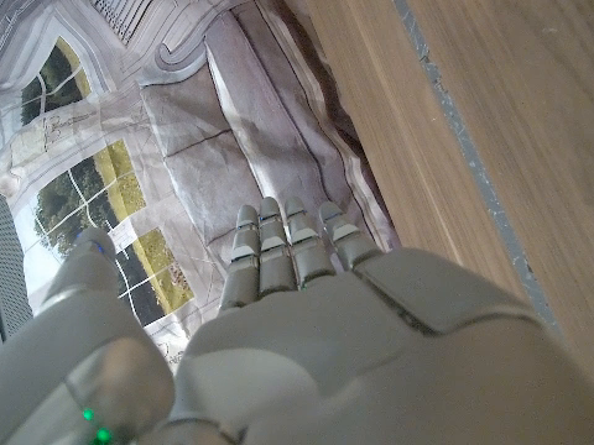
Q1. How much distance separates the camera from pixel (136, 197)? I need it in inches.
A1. 19.0 inches from the camera.

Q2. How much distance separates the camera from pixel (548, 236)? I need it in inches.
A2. 9.4 inches from the camera.

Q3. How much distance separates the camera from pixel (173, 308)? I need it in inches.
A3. 19.3 inches from the camera.

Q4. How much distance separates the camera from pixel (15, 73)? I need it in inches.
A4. 24.1 inches from the camera.

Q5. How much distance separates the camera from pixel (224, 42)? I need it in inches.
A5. 21.3 inches from the camera.

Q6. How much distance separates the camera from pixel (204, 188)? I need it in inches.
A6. 20.1 inches from the camera.

